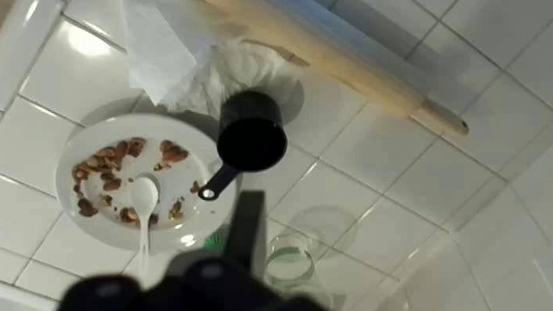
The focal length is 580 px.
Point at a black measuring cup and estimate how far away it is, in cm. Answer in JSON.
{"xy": [251, 134], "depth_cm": 63.0}
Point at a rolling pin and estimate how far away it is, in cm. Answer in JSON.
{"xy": [290, 21], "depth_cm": 57.0}
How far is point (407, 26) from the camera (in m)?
0.654
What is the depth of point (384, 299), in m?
0.904
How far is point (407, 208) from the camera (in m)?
0.810
